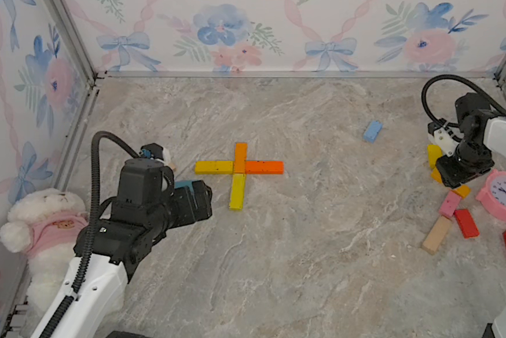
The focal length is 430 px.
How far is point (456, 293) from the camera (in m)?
0.861
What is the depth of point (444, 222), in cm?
94.4
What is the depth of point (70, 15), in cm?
109.4
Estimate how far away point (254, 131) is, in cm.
110.3
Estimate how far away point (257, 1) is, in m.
1.084
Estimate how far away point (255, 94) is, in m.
1.181
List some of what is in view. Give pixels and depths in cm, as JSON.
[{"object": "red-orange long block", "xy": [252, 166], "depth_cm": 102.3}, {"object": "amber orange long block", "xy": [242, 156], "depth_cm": 105.2}]
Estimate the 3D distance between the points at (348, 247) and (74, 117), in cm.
80.4
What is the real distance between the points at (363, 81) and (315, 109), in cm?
18.1
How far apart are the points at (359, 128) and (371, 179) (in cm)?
15.1
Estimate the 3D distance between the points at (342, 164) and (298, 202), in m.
0.149
